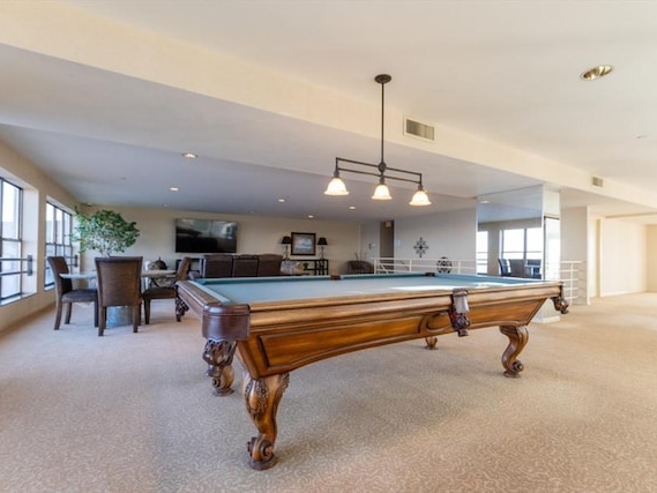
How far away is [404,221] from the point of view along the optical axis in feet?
36.8

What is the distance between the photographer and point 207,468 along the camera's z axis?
5.48 ft

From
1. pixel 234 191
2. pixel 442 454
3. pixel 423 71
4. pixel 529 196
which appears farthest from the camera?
pixel 234 191

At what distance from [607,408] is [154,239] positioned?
1061 cm

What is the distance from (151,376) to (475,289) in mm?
2663

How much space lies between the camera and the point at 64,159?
4841mm

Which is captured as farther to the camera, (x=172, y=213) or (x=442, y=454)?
(x=172, y=213)

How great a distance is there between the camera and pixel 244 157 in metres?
3.79

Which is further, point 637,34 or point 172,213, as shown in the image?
point 172,213

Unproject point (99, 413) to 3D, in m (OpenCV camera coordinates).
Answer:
(-1.47, 1.08, 2.20)

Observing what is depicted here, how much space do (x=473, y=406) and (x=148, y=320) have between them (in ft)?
14.3

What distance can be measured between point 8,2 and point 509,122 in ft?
12.8

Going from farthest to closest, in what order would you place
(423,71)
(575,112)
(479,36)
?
(575,112), (423,71), (479,36)

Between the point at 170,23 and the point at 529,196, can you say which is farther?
the point at 529,196

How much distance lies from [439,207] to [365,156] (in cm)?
574

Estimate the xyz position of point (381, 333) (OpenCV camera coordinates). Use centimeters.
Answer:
(32, 51, 196)

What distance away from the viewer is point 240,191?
705 centimetres

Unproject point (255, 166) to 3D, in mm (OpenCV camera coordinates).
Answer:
(-1096, -1208, 5114)

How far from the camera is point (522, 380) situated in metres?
2.77

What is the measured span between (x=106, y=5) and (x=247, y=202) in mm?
6750

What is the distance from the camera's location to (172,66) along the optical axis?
222 centimetres

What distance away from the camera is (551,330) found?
15.0 feet

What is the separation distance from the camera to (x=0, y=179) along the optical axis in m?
4.64
